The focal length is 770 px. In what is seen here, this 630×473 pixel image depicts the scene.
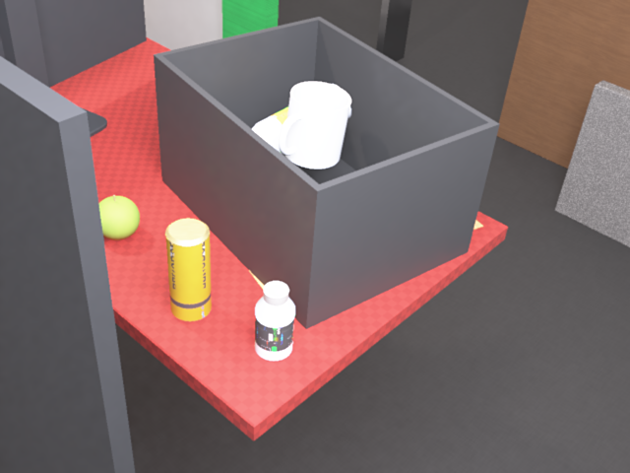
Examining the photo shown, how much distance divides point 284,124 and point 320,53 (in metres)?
0.288

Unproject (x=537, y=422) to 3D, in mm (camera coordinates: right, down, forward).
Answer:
(591, 491, 2027)

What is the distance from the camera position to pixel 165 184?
1.233m

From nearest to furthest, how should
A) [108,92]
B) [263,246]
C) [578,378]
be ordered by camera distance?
[263,246] → [108,92] → [578,378]

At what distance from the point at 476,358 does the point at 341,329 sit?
1.288 metres

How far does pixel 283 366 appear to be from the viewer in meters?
0.946

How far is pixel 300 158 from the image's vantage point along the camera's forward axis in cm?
108.3

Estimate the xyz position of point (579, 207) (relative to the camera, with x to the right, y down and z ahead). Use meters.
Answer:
(0.939, -0.103, 2.721)

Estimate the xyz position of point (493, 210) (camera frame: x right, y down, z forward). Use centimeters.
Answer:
(64.8, -9.5, 277.6)

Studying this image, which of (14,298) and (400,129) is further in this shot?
(400,129)

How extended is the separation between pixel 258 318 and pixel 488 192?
6.849ft

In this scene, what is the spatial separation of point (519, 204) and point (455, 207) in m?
1.848

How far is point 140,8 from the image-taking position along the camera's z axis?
143.2cm

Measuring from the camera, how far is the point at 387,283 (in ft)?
3.466

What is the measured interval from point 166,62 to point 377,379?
126.3 centimetres

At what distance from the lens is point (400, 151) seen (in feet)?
3.883

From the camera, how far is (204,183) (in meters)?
1.109

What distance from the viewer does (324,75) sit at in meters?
1.281

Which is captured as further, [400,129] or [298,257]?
[400,129]

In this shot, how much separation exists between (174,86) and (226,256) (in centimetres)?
25.2

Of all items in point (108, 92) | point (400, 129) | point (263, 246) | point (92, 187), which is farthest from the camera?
point (108, 92)

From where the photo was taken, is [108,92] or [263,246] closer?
[263,246]

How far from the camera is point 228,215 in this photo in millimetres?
1075
